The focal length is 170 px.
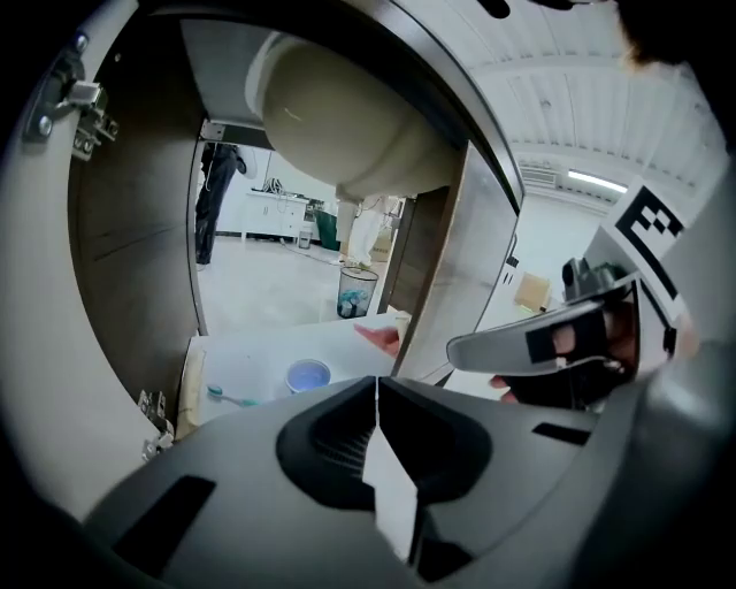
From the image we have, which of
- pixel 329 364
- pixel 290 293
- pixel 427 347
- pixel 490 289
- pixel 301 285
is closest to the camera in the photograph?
pixel 427 347

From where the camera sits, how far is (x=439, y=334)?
1.080 ft

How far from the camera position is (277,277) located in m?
1.342

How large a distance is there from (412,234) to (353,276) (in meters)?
0.380

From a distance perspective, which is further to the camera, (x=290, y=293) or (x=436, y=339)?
(x=290, y=293)

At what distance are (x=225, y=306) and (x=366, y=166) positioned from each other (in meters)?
1.000

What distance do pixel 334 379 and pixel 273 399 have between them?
0.126m

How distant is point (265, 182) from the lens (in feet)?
8.327

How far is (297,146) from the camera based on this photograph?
237 mm

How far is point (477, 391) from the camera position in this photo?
65.7cm

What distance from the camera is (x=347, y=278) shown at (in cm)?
92.7

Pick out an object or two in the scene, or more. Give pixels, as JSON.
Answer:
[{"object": "sink bowl", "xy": [344, 125]}]

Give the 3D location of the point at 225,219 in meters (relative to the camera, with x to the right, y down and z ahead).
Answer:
(-2.520, -1.302, 2.377)

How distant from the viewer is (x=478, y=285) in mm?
361

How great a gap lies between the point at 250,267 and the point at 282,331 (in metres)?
1.365

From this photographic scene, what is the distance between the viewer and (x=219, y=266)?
1.265 m

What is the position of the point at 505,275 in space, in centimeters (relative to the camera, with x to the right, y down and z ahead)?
(107.4, -14.7, 118.8)

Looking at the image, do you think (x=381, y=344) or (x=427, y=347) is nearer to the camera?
(x=427, y=347)
